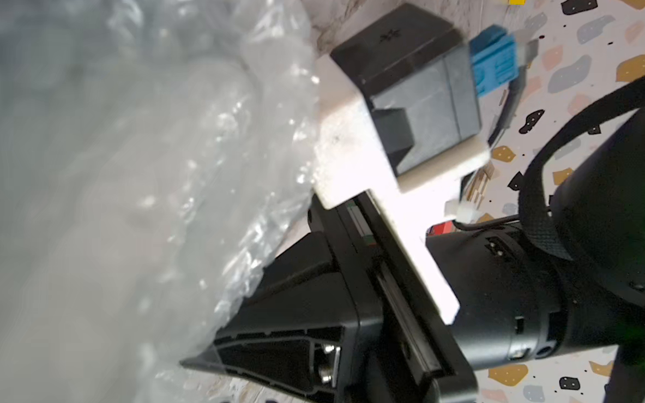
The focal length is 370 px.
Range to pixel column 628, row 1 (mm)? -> 625
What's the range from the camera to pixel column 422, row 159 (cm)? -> 10.1
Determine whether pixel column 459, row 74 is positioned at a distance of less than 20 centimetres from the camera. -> Yes.
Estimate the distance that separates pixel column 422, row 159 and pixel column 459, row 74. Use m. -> 0.020
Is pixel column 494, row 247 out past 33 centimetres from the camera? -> No.
